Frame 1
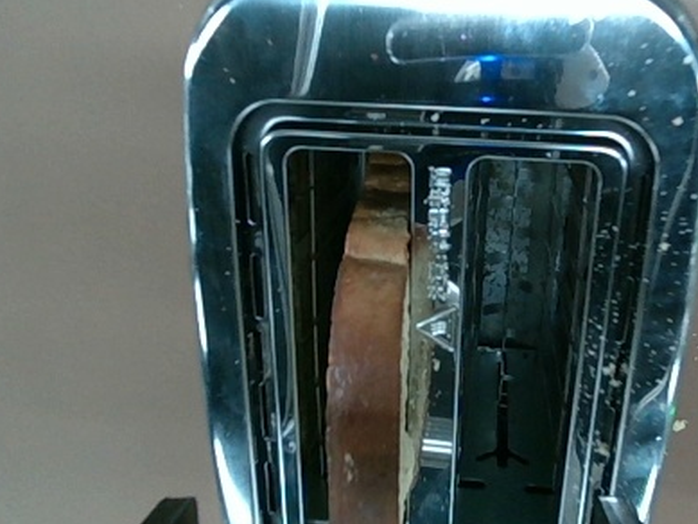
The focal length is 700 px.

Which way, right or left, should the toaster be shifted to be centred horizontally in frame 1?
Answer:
Left
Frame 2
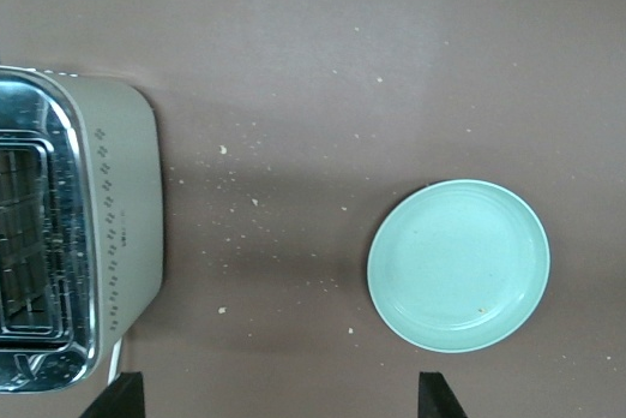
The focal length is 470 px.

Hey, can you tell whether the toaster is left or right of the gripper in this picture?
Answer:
Left
